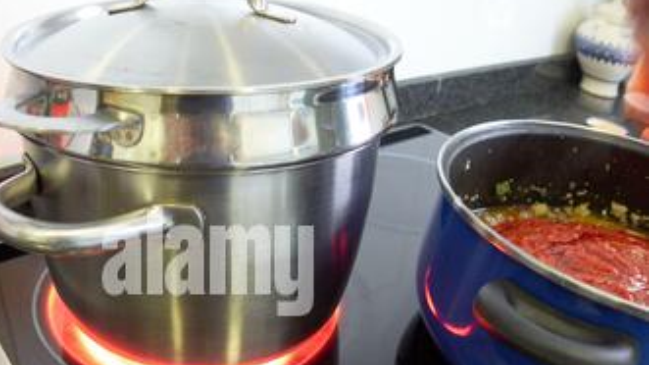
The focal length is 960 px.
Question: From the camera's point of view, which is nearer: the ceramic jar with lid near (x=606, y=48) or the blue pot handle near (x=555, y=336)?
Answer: The blue pot handle.

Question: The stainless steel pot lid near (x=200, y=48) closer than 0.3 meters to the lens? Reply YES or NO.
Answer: NO.

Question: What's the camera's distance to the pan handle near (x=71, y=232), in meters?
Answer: ~0.524 meters.

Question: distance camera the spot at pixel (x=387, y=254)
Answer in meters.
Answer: ~0.822 meters.

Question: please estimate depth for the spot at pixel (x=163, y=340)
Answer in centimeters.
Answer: ~60.7 centimeters.

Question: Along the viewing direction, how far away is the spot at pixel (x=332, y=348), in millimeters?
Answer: ~707 millimeters.

